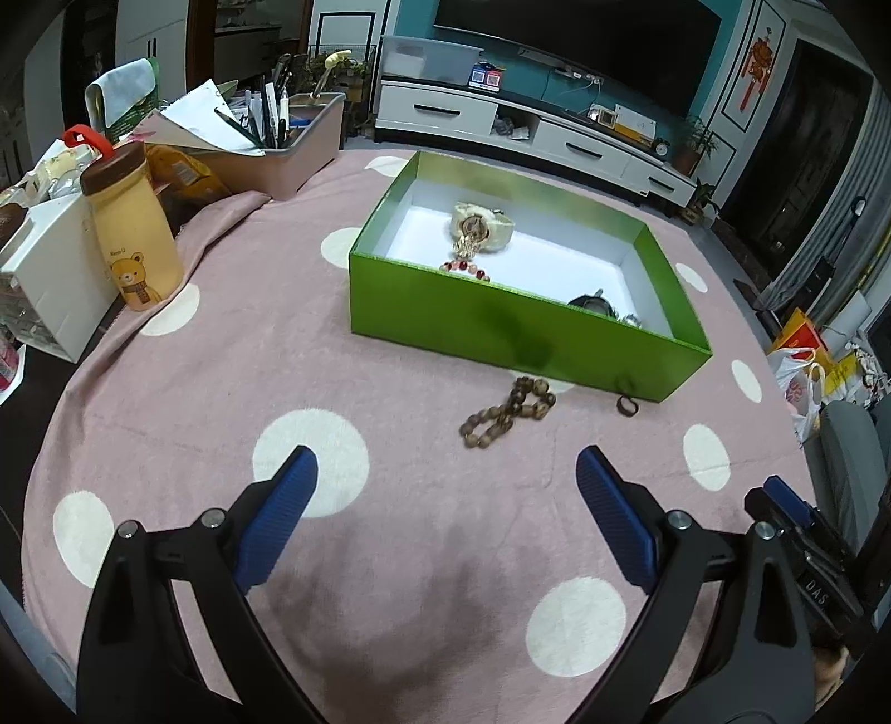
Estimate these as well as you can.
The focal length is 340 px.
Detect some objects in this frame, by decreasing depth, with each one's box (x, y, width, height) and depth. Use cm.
white box: [614, 104, 43, 41]; 159.8 cm
white tv cabinet: [375, 77, 321, 130]; 145.0 cm
black wristwatch: [569, 289, 49, 30]; 28.3 cm
brown bead bracelet: [459, 376, 97, 73]; 22.0 cm
green box: [349, 152, 362, 250]; 21.0 cm

